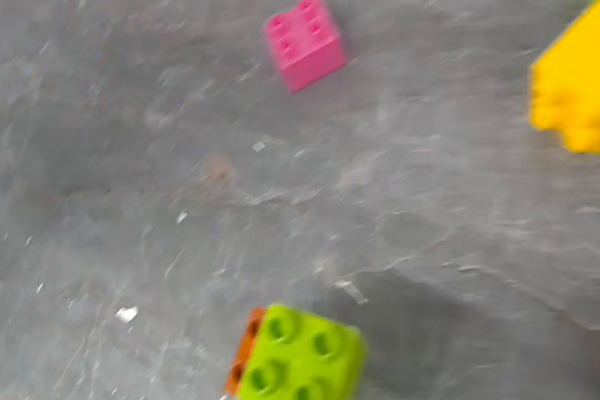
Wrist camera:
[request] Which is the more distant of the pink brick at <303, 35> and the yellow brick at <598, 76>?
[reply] Probably the pink brick.
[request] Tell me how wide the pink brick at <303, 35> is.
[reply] The pink brick at <303, 35>: about 0.034m.
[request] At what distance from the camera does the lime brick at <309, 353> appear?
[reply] The camera is 0.172m from the lime brick at <309, 353>.
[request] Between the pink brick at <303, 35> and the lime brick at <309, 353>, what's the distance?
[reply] It's about 0.166m.
